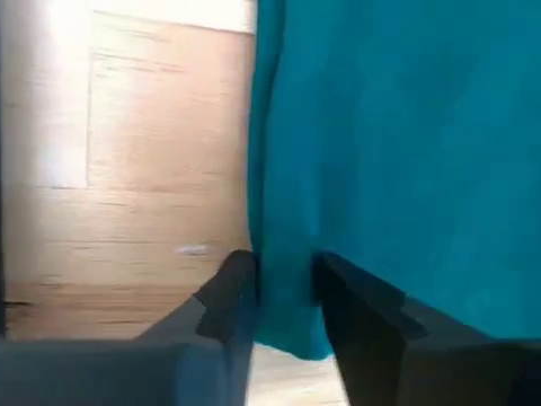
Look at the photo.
What's the z-distance of the point at (36,323) from the camera, in cm?

8.6 centimetres.

What's the z-distance of the point at (475,212) from the camera, in cm?

11.7 centimetres.

What's the z-distance of the point at (134,59) from the camera, in cm?

7.8 centimetres.

What's the z-distance of the point at (52,24) from the camera, in cm?

7.4 centimetres.

What's the z-distance of the point at (302,218) from the camera, in cm?

9.6 centimetres.

What's the z-distance of the point at (337,146) from the camera, in cm?

10.2 centimetres.

